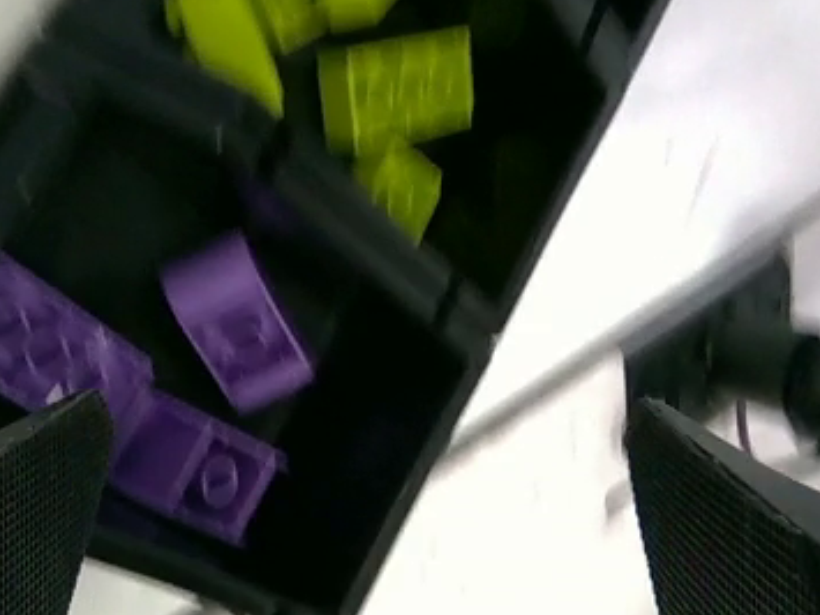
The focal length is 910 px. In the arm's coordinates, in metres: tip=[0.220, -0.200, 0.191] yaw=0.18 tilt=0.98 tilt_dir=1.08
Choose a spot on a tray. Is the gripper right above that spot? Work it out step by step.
Tray: at (15, 135)
Where the gripper would land: (10, 287)
Gap right in the picture ≈ -0.002 m
Gap up in the picture ≈ 0.045 m
Picture right, in the arm's axes = (cos(yaw), sin(yaw)) = (cos(0.18), sin(0.18)) = (0.984, 0.179)
Picture up, in the arm's axes = (-sin(yaw), cos(yaw)) = (-0.179, 0.984)
Move = gap right · picture right + gap up · picture up = -0.002 · (0.984, 0.179) + 0.045 · (-0.179, 0.984) = (-0.010, 0.044) m
Target = tip + move = (0.220, -0.200) + (-0.010, 0.044) = (0.210, -0.156) m
Distance to move = √((-0.010)² + 0.044²) = 0.045 m
Lined up (within 0.02 m)? 0.045 ≥ 0.02, so no
